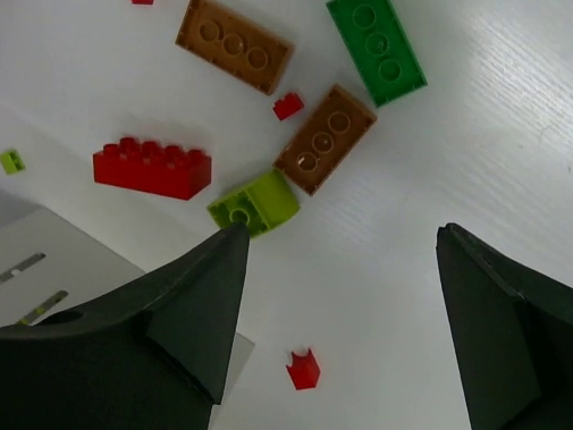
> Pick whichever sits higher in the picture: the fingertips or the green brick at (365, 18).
The green brick at (365, 18).
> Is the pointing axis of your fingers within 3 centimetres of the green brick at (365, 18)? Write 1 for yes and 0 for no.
1
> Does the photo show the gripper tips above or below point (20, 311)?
Above.
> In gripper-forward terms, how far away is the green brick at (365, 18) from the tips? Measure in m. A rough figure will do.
Roughly 0.14 metres.
